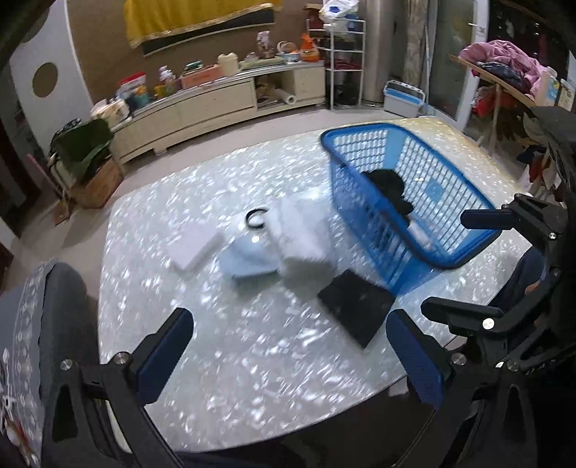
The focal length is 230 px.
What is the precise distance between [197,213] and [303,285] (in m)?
0.26

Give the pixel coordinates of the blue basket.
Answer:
[482, 205]

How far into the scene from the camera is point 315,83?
152.8cm

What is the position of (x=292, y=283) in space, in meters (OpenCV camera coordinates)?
(0.006, 0.072, 0.327)

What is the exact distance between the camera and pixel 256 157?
530mm

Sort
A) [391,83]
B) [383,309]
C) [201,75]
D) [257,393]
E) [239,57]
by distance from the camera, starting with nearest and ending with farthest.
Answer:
[257,393] < [383,309] < [201,75] < [239,57] < [391,83]

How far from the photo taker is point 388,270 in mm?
288

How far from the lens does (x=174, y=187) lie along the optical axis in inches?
19.26

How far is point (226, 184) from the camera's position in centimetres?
47.4

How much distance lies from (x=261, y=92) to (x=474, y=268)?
182.9cm

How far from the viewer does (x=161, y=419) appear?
0.661ft

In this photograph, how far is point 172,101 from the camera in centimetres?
118.9

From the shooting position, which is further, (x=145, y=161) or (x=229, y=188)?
(x=145, y=161)

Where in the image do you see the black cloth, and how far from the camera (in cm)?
(355,306), 28.8 cm

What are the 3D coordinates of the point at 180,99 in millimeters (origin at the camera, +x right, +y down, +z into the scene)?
(-712, -907, 1209)

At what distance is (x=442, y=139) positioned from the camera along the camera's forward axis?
0.58 metres

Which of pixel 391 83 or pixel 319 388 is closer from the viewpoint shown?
pixel 319 388

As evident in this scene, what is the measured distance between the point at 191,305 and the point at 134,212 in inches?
11.90

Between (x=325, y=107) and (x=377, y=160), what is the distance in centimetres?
161.4

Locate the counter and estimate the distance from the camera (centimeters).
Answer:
(247, 347), 27.3 centimeters
